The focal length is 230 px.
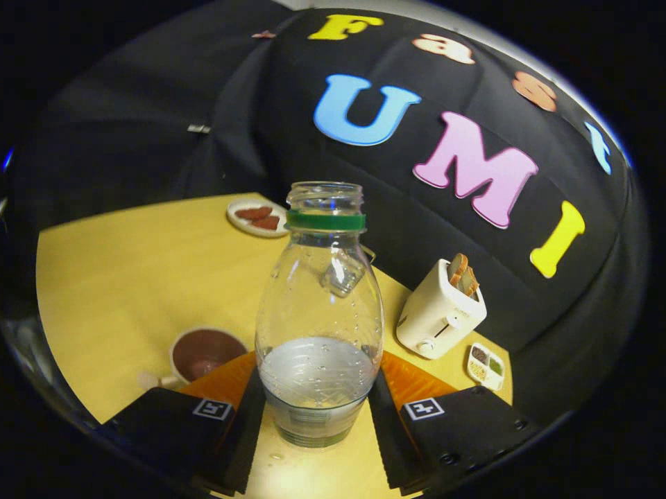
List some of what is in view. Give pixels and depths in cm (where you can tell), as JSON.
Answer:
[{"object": "clear plastic bottle", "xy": [319, 326]}, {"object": "white toaster", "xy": [440, 315], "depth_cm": 33.5}, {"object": "white cup", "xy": [205, 355]}, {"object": "yellow tabletop", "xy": [134, 277], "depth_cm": 28.1}]

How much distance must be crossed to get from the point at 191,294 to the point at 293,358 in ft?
1.028

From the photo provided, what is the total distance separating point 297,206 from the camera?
3.54 inches

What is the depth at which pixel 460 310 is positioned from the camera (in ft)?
1.048

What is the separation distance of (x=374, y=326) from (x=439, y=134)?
2.245 feet

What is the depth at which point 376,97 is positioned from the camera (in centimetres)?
56.5

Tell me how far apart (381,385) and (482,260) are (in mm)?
662

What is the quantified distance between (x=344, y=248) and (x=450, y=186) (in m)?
0.622

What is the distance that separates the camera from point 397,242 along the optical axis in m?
0.683

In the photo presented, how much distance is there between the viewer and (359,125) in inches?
24.39

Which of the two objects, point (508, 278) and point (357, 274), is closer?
point (357, 274)

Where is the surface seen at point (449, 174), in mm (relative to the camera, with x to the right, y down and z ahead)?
(338, -250, 562)

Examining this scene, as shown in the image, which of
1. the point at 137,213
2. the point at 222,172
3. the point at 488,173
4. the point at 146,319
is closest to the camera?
the point at 146,319

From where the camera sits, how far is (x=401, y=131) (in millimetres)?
577

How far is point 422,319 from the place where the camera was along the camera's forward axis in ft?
1.170

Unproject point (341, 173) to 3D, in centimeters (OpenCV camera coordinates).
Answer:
(3.0, -27.9, 69.2)

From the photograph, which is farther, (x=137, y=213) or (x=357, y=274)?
(x=137, y=213)

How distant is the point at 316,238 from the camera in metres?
0.089
